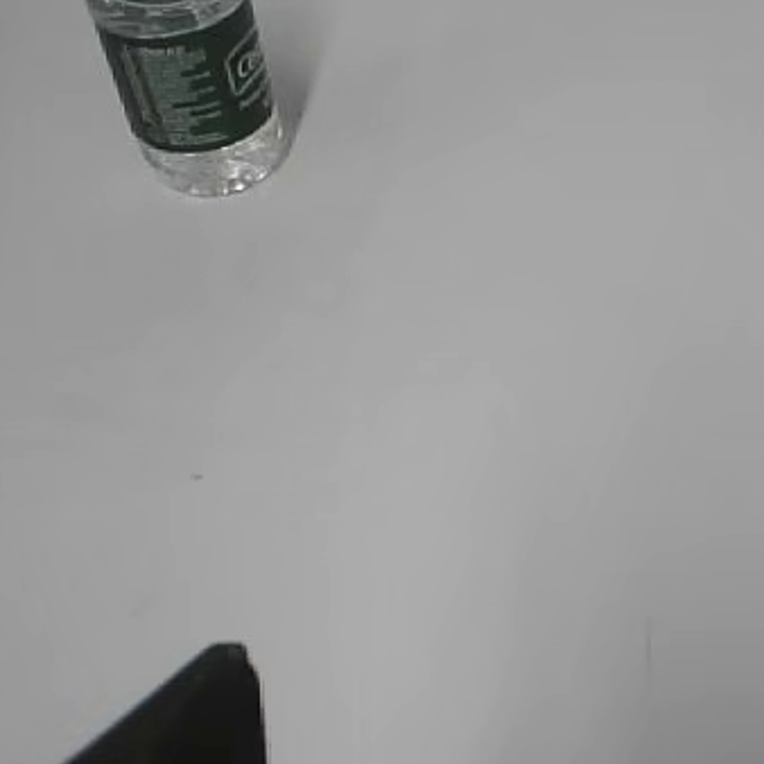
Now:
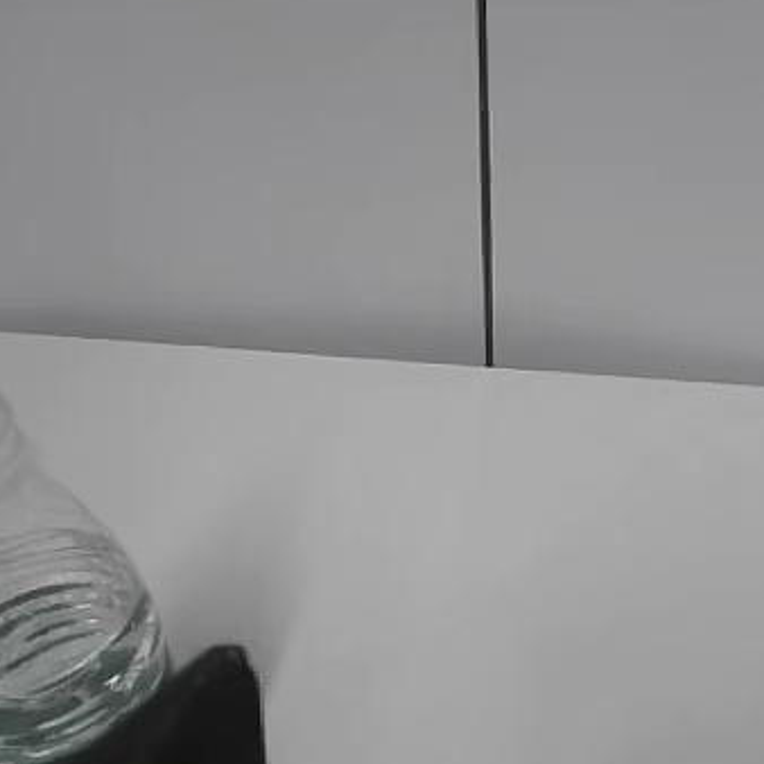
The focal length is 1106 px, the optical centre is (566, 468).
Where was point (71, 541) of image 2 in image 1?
out of view
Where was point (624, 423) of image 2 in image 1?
out of view
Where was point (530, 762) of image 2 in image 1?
[515, 125]
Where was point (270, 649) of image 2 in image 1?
[309, 61]
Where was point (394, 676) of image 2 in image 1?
[408, 77]
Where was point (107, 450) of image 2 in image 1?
out of view
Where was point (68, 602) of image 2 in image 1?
out of view
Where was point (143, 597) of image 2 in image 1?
out of view
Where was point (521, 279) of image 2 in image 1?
out of view
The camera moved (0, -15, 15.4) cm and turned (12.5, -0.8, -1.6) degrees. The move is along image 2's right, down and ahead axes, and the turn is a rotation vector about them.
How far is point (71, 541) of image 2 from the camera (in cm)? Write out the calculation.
Match in image 1: out of view, so can't triangulate
Estimated depth ≈ 29.0 cm
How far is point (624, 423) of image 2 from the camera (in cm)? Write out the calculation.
Match in image 1: out of view, so can't triangulate
Estimated depth ≈ 53.4 cm
